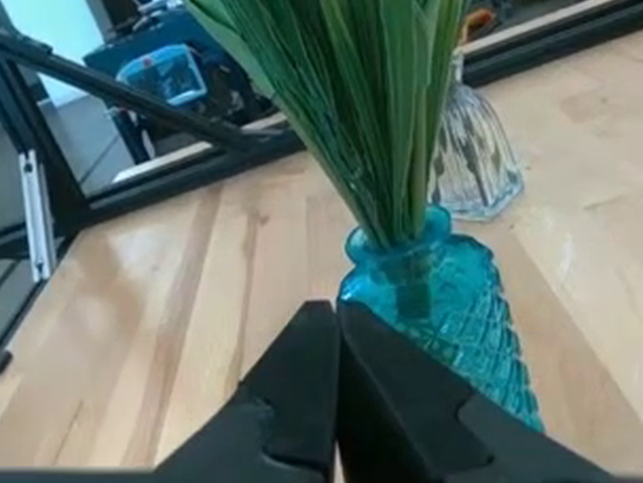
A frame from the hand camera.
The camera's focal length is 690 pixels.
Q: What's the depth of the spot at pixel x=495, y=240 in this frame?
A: Its depth is about 0.455 meters.
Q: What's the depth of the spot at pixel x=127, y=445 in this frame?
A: Its depth is about 0.398 meters.
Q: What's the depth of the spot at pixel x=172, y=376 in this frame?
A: Its depth is about 0.448 meters.
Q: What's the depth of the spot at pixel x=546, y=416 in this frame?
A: Its depth is about 0.314 meters.
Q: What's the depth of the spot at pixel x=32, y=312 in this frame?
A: Its depth is about 0.623 meters.
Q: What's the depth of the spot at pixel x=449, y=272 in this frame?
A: Its depth is about 0.217 meters.
